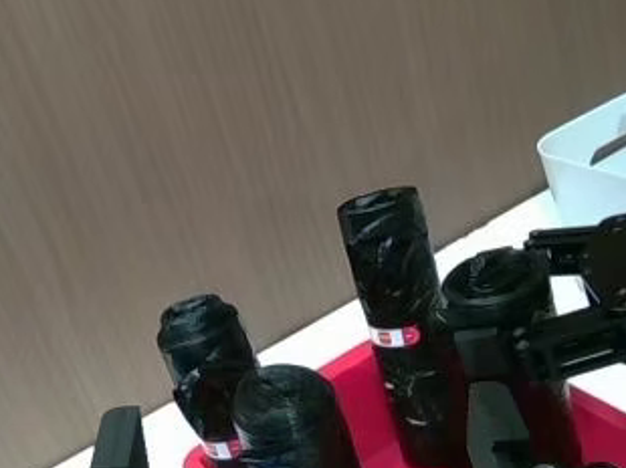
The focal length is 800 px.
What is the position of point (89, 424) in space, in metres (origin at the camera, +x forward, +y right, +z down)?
(0.586, -0.163, 0.138)

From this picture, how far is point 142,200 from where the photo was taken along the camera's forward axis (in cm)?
56.3

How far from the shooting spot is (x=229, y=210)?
1.968 ft

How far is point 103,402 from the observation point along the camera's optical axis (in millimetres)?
588

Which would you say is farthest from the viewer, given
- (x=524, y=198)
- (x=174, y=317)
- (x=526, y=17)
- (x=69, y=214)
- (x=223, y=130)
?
(x=524, y=198)

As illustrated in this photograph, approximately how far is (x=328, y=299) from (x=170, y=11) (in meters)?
0.268

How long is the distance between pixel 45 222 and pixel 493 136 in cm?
39.2

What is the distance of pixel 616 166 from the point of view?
2.001 feet

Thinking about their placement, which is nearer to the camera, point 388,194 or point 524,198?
point 388,194

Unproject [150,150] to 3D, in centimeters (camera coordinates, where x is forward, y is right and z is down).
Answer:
(55.7, -11.5, -6.0)

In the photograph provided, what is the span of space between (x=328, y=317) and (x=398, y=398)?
0.216m

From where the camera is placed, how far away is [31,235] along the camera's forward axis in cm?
53.1

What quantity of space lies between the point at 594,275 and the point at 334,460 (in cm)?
12.7

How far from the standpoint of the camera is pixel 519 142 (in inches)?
28.61

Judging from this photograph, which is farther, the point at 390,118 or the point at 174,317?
the point at 390,118

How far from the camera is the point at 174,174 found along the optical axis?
57.1cm

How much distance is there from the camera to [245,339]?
1.317 ft

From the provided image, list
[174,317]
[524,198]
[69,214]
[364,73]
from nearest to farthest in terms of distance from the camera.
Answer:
1. [174,317]
2. [69,214]
3. [364,73]
4. [524,198]

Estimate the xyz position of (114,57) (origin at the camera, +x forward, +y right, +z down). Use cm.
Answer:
(52.7, -13.5, -12.0)

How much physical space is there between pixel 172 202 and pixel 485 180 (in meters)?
0.295

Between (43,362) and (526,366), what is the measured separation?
0.361 metres

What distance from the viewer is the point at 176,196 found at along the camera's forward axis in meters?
0.576

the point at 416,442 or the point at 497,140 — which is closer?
the point at 416,442
